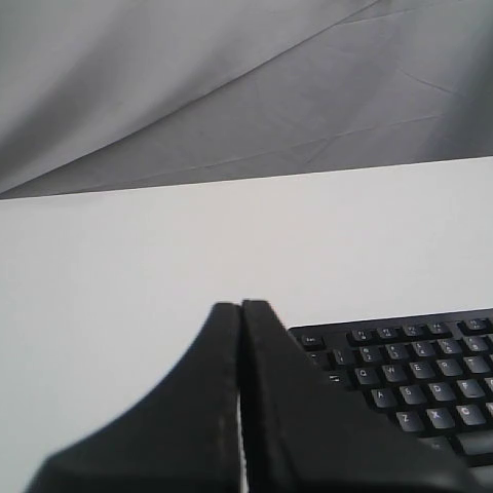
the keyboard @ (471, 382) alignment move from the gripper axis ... 151 millimetres right, 141 millimetres down
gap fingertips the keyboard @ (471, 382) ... 270 millimetres
